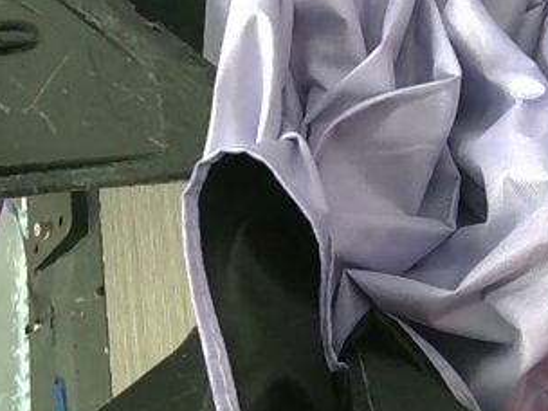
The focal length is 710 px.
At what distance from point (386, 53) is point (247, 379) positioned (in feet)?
0.207

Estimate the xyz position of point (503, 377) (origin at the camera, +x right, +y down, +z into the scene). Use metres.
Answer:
(0.039, 0.029, 0.118)

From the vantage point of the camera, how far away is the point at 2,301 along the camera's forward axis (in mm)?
464

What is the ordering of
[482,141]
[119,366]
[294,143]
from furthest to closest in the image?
[119,366], [482,141], [294,143]

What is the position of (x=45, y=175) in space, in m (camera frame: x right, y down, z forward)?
(-0.035, -0.005, 0.112)

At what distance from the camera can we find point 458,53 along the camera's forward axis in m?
0.137

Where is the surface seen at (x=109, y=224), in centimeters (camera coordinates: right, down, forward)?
(-7.6, 0.9, 33.3)

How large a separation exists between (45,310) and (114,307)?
0.090 meters

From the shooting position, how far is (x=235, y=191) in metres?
0.103

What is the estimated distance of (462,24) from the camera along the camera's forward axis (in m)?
0.137

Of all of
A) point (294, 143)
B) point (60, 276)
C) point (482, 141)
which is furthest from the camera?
point (60, 276)

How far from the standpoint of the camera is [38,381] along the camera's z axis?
387 mm

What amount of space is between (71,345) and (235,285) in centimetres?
28.2

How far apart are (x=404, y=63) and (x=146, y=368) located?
7.72 inches

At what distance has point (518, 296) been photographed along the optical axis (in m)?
0.118

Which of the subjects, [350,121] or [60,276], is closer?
[350,121]

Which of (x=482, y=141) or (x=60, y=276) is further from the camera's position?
(x=60, y=276)

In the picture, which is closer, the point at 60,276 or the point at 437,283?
the point at 437,283

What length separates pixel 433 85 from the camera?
121 millimetres

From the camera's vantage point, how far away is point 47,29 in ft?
0.350

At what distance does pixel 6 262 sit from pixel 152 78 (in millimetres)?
392

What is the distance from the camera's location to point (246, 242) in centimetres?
10.2

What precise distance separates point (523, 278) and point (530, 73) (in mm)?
39
